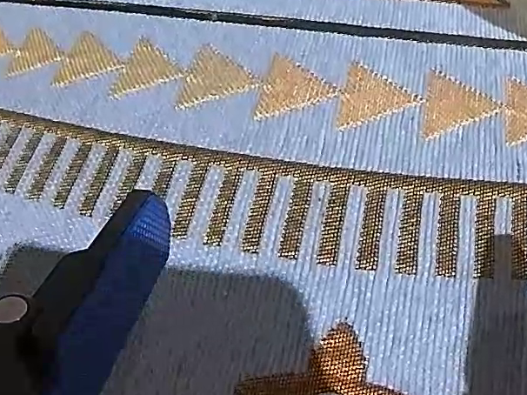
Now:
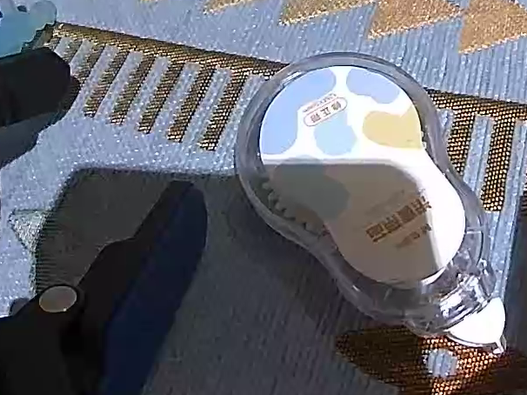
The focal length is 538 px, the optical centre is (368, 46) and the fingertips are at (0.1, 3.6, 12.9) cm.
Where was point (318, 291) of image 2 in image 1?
[216, 345]
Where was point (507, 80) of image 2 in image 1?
[380, 152]
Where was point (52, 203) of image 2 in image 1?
out of view
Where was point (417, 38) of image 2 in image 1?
[298, 118]
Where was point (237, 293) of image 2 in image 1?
[146, 349]
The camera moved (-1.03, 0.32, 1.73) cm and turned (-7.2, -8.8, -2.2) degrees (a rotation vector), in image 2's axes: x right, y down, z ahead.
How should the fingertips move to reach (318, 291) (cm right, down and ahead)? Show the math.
In image 1: (216, 345)
Lens distortion: too large to triangulate
Depth: about 11.2 cm
Right of the camera: about -1.1 cm
Down from the camera: about 5.5 cm
Offset = (right, down, depth) - fingertips = (-1.1, 5.5, 11.2) - (0.1, 3.6, 12.9) = (-1.2, 1.9, -1.7) cm
Between the fingers? maybe
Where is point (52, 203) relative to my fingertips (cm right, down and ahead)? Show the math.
In image 1: out of view, so can't triangulate
Depth: about 12.7 cm
Right of the camera: about -8.8 cm
Down from the camera: about 4.4 cm
Offset = (right, down, depth) - fingertips = (-8.8, 4.4, 12.7) - (0.1, 3.6, 12.9) = (-8.9, 0.8, -0.2) cm
Between the fingers? no
